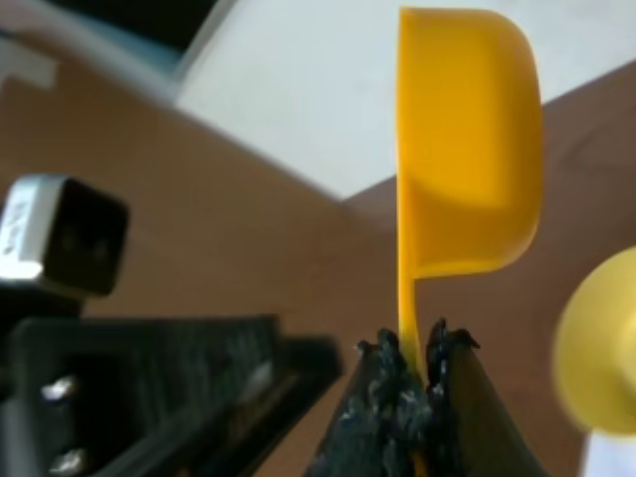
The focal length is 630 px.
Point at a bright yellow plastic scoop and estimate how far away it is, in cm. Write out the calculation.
Position in the image: (467, 78)
Endpoints: (399, 189), (541, 189)
Size in the image = 541 - 399 = 142 px
Physical size ≈ 2.8 cm
Depth = focal length · physical size / size in the image = 630 · 2.8 / 142 = 12.4 cm
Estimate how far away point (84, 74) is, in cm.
101.7
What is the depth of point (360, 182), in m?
1.097
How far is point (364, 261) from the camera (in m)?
0.960
